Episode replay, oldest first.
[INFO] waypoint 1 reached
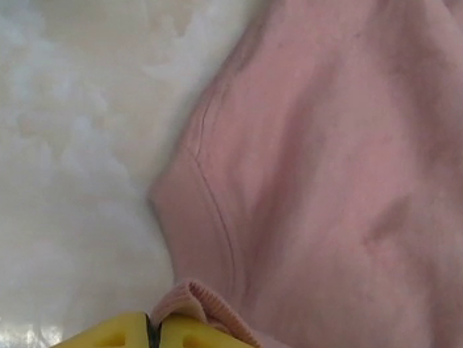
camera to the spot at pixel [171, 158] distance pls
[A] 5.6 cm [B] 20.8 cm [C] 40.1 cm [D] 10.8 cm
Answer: [B]
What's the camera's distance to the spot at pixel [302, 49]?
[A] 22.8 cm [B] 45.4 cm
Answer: [A]
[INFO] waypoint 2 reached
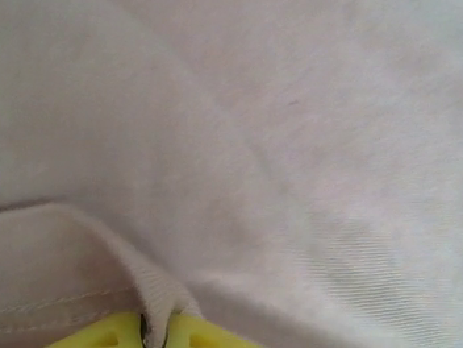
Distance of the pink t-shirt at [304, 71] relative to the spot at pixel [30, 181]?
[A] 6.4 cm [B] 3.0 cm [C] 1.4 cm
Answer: [A]
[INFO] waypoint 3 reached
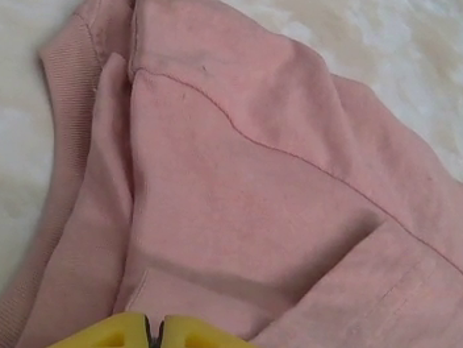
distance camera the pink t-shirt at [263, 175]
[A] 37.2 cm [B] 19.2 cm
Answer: [B]
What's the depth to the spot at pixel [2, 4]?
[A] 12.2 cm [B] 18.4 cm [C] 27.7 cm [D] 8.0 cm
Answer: [B]
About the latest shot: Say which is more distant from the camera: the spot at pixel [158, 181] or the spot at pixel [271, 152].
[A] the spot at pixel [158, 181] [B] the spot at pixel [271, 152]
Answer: [B]
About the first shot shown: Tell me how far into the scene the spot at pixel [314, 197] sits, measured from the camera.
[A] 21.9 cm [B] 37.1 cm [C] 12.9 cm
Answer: [A]
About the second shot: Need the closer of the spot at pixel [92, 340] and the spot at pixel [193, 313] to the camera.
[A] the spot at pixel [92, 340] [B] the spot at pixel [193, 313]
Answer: [A]
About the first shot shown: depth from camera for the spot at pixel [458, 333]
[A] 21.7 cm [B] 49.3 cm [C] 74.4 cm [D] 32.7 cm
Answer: [A]
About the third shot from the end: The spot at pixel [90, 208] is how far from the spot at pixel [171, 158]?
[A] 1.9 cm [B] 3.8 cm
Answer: [B]
